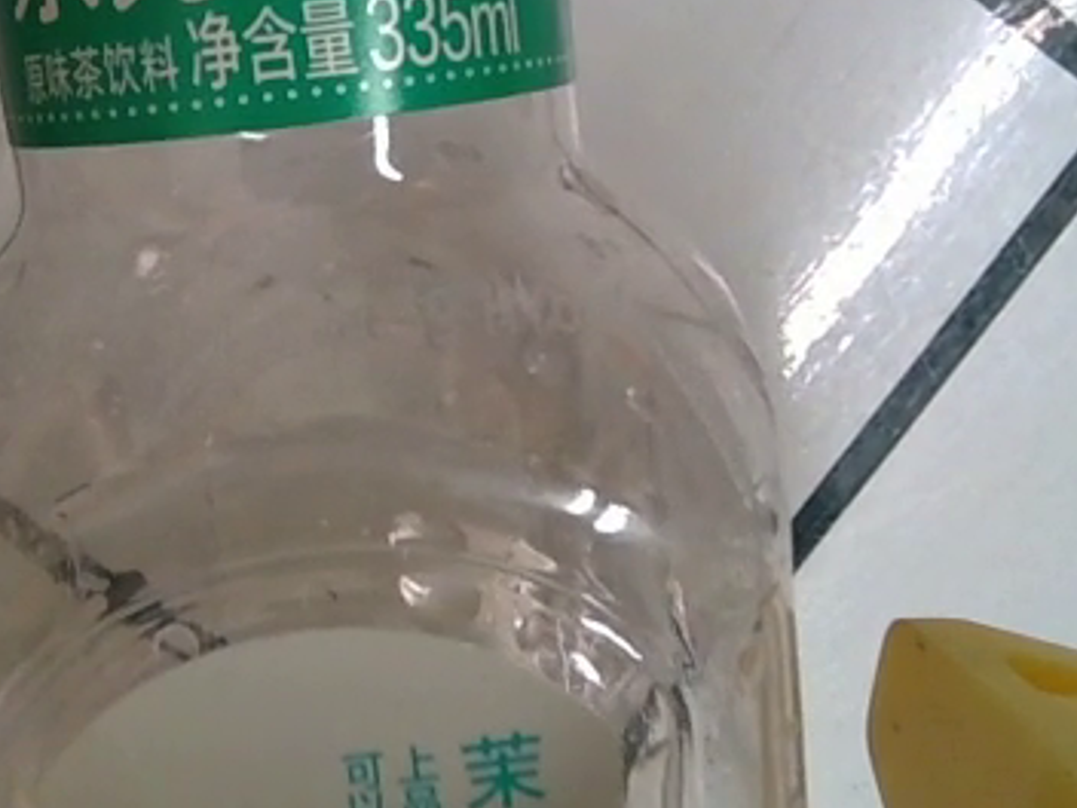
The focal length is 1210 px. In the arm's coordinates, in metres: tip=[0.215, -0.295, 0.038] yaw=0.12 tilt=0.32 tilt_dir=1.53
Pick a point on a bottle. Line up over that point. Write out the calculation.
Bottle: at (331, 549)
Spot straight below the gripper: (422, 674)
Error right in the picture ≈ -0.007 m
Error up in the picture ≈ 0.018 m
Picture right, in the arm's axes = (cos(yaw), sin(yaw)) = (cos(0.12), sin(0.12)) = (0.993, 0.120)
Picture up, in the arm's axes = (-sin(yaw), cos(yaw)) = (-0.120, 0.993)
Move = error right * picture right + error up * picture up = -0.007 * (0.993, 0.120) + 0.018 * (-0.120, 0.993) = (-0.009, 0.017) m
Goal = tip + move = (0.215, -0.295) + (-0.009, 0.017) = (0.206, -0.278) m
Distance to move = sqrt((-0.009)^2 + 0.017^2) = 0.019 m
Lined up before the move (within 0.02 m)? 0.019 < 0.02, so yes
